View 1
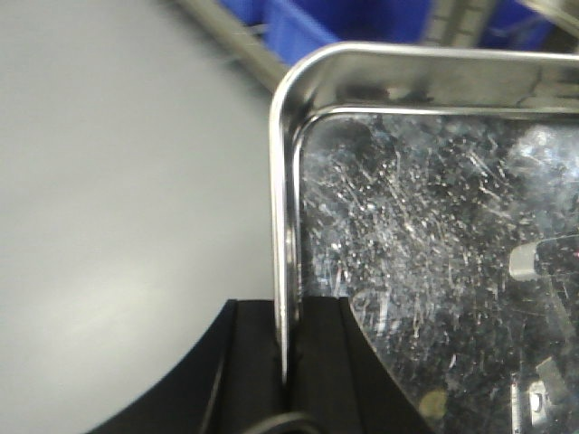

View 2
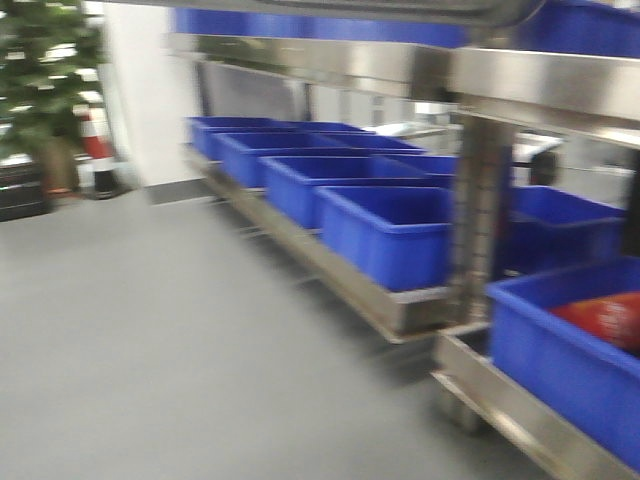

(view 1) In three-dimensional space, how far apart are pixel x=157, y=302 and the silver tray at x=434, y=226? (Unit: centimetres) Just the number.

111.8

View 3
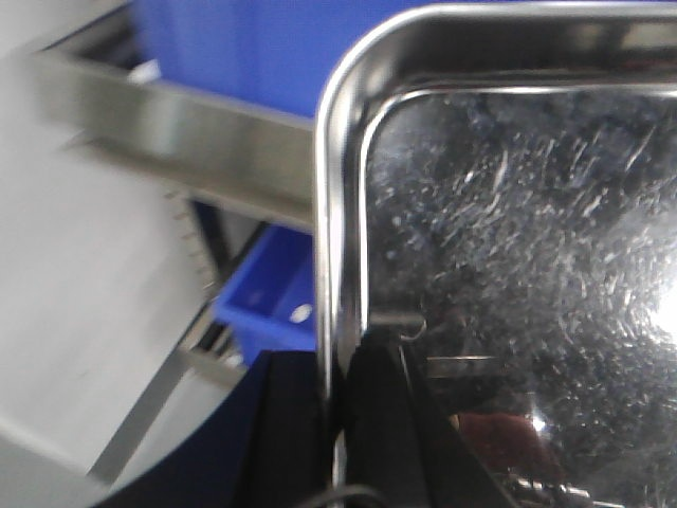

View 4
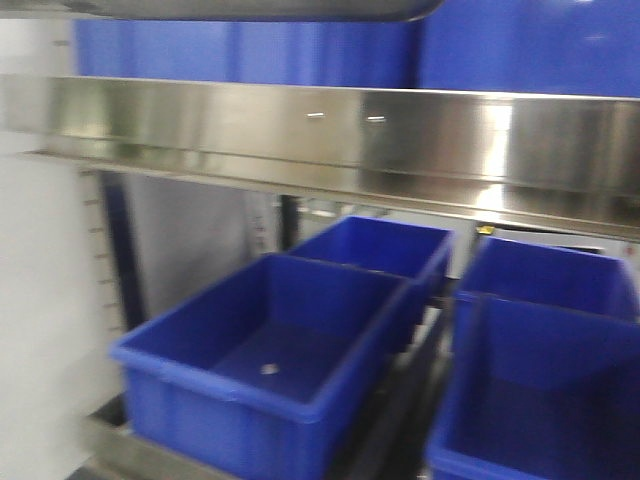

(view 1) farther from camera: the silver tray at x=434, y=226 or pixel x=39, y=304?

pixel x=39, y=304

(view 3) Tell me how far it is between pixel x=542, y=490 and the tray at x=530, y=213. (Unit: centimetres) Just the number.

7.3

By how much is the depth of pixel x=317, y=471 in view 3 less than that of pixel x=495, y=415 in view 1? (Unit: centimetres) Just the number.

7.8

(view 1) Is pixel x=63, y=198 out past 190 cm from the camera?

no

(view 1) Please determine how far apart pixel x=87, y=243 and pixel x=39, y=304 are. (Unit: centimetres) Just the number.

18.4

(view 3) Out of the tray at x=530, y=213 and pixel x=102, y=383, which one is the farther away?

pixel x=102, y=383

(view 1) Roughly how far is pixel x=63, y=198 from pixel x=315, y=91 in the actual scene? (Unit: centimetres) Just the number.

123.5

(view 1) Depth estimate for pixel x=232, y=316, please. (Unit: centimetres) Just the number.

10.8

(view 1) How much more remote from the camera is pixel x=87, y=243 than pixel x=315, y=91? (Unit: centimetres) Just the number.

103.8

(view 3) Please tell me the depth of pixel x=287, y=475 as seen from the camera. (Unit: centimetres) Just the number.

7.3

